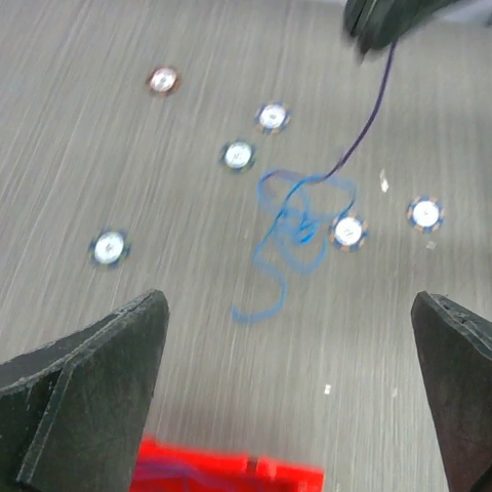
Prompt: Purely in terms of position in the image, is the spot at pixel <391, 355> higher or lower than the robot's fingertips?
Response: In the image, the spot at pixel <391, 355> appears lower than the robot's fingertips.

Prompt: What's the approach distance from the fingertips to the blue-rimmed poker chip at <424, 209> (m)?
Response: The gripper's remaining advance to be level with the blue-rimmed poker chip at <424, 209> is 0.263 m.

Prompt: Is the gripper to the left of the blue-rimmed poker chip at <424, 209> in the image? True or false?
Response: true

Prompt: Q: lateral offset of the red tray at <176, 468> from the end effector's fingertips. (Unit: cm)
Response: The side-to-side move that centers the gripper on the red tray at <176, 468> is 8.6 cm to the left.

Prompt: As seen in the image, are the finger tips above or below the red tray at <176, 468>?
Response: The finger tips appear above the red tray at <176, 468> in the image.

